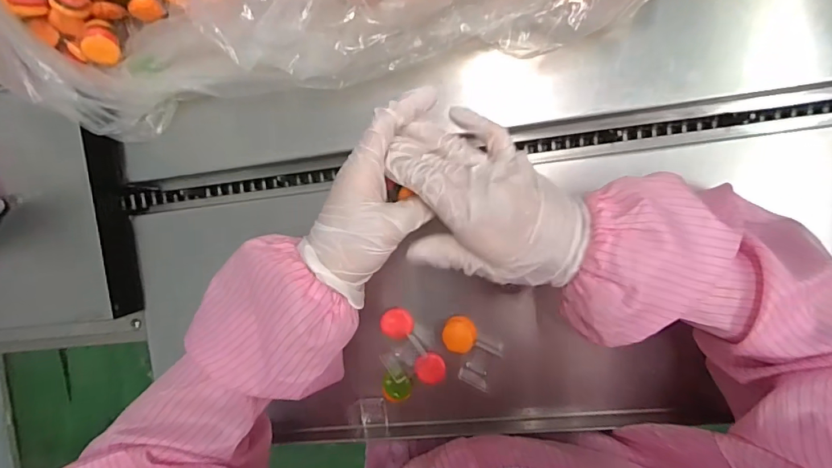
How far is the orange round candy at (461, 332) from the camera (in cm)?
40.8
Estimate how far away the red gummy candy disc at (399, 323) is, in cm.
41.5
